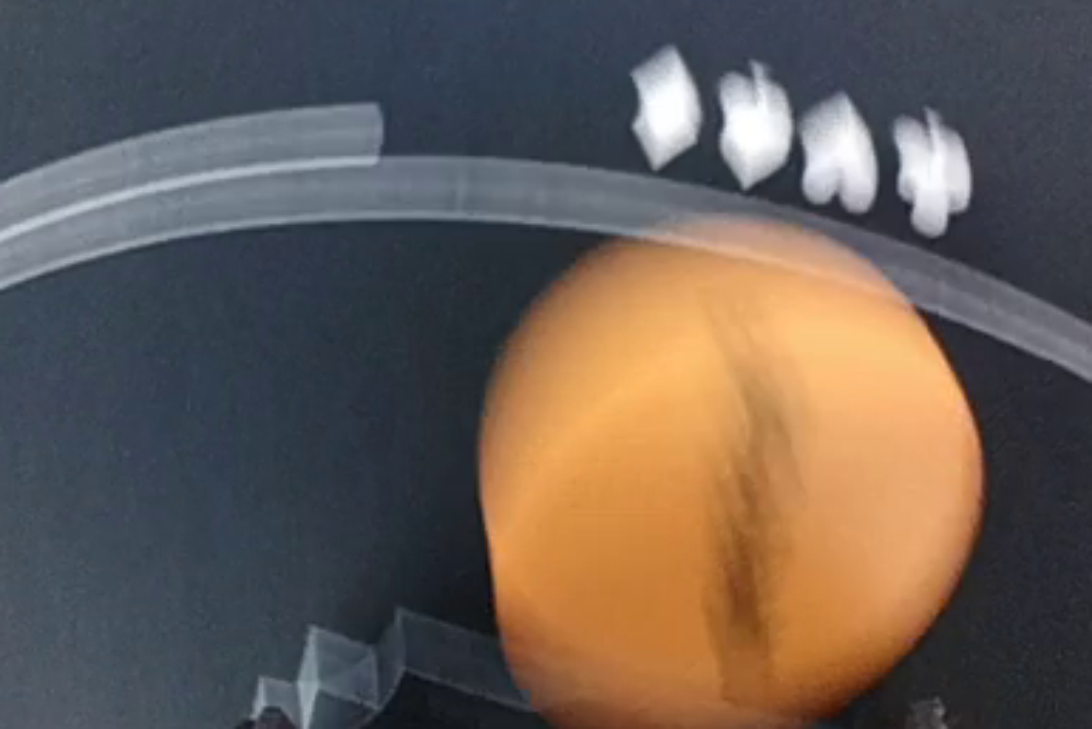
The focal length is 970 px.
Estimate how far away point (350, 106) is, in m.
0.117
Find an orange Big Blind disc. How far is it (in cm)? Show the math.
Location: (730, 443)
Opposite edges: (485, 519), (980, 453)
Span in the image = √((980 - 485)² + (519 - 453)²) = 499 px
True span ≈ 5.3 cm
Distance from the camera = focal length · true span / span in the image = 970 · 5.3 / 499 = 10.3 cm
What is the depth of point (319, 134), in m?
0.117
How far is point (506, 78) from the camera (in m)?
0.116
